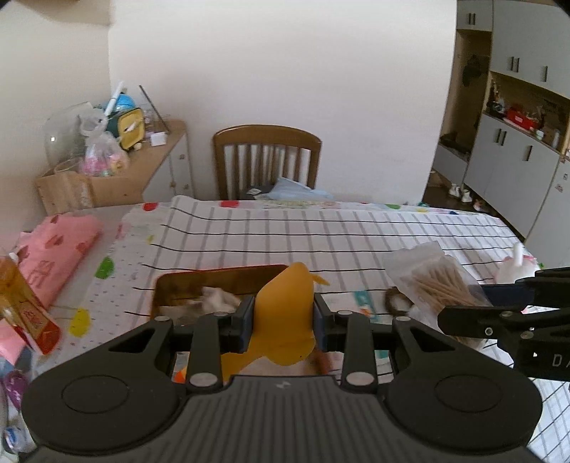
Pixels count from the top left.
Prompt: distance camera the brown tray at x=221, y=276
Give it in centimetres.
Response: Around 34.4 cm.

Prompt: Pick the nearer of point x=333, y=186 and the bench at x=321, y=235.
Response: The bench at x=321, y=235, I think.

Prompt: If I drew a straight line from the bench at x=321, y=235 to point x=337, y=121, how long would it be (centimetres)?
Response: Best guess: 82.6 cm.

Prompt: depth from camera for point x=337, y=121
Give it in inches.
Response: Roughly 44.1 in.

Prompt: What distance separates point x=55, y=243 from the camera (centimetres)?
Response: Approximately 41.1 cm.

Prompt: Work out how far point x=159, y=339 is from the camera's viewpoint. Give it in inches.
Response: 3.0 in.

